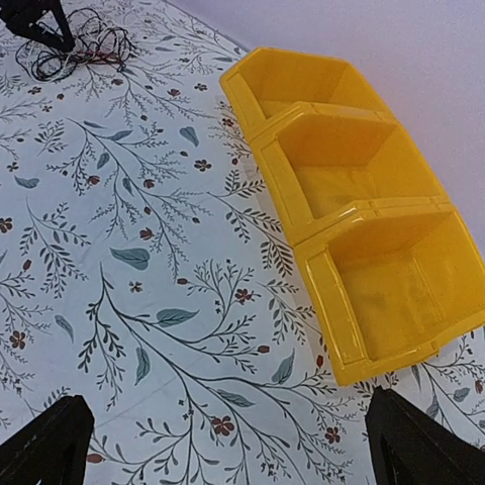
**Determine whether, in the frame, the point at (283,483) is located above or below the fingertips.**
Below.

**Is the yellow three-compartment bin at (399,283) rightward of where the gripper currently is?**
Yes.

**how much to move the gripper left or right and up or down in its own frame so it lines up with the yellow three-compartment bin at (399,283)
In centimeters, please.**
Right by 18 cm, down by 9 cm.

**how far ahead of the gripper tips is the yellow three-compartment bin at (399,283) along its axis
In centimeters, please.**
21 cm.

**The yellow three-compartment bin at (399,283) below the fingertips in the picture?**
No.

